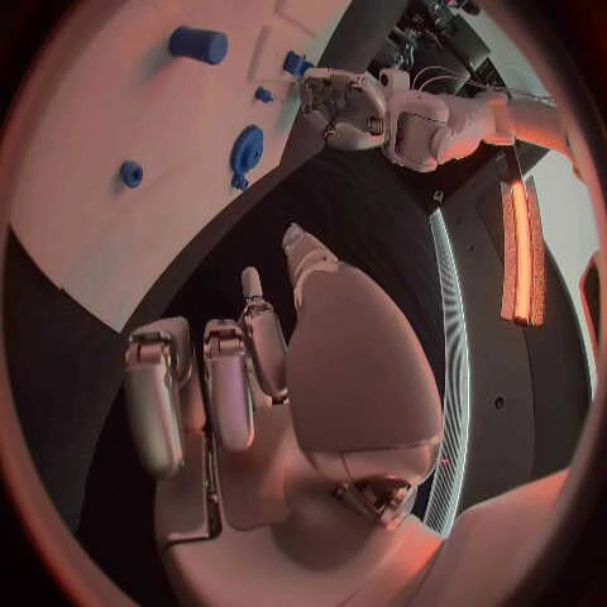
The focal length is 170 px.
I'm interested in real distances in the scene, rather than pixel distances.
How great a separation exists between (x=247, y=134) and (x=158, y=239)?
0.479 ft

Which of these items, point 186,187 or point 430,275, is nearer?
point 186,187

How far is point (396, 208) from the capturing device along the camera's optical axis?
4.931ft

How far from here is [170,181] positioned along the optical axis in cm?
11.7

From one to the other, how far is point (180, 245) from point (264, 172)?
0.690ft

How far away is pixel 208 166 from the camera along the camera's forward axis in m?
0.15

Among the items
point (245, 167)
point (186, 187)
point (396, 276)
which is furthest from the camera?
point (396, 276)

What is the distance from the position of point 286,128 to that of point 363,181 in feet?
4.69

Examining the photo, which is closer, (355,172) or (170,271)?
(170,271)

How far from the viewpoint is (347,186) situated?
1.22m

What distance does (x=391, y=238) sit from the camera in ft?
4.11

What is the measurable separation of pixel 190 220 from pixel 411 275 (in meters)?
1.50

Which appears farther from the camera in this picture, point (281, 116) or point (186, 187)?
point (281, 116)

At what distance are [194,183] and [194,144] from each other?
0.04 m

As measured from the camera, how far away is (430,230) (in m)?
1.82

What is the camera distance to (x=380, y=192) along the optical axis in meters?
1.45

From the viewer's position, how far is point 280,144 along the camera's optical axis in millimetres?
282

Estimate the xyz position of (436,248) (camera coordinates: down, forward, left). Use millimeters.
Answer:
(-544, 1681, -1726)

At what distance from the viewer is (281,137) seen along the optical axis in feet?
0.87

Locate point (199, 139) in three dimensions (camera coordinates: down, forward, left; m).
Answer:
(-0.125, 0.118, 0.095)

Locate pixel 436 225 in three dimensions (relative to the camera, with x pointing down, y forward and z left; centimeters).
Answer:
(-86.7, 183.8, -193.7)

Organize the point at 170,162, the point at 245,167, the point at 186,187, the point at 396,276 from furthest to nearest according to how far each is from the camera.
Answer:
the point at 396,276 → the point at 245,167 → the point at 186,187 → the point at 170,162

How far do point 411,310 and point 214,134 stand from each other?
4.399 feet
